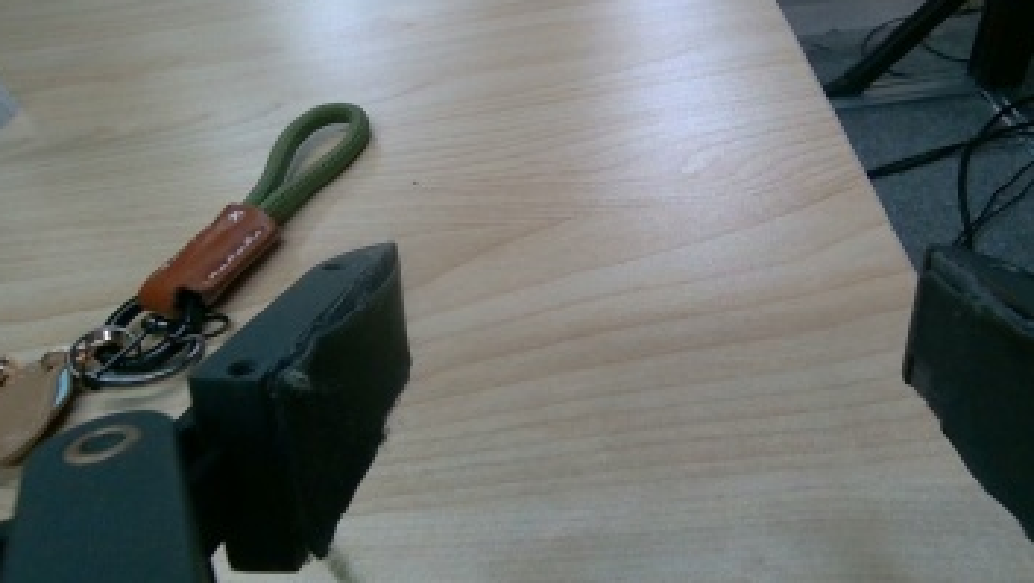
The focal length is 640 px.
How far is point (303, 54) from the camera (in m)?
0.30
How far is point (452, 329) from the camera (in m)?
0.17
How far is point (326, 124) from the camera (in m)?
0.24
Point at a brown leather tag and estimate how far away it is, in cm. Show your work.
Location: (232, 241)
Edges: (156, 312), (264, 214)
Apparent span = √((264 - 156)² + (312 - 214)²) = 146 px
Physical span ≈ 4.0 cm
Depth = focal length · physical span / apparent span = 640 · 4.0 / 146 = 17.5 cm
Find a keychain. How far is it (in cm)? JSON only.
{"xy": [147, 344], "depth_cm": 17.4}
